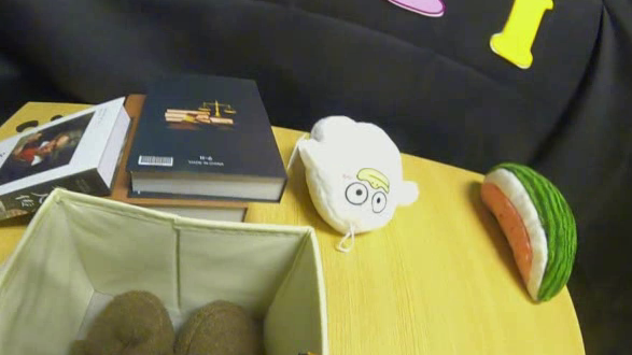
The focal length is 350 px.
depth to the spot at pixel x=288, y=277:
25.9 centimetres
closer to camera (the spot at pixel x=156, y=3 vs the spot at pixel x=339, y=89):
The spot at pixel x=156, y=3
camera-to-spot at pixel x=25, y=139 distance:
38.1 centimetres
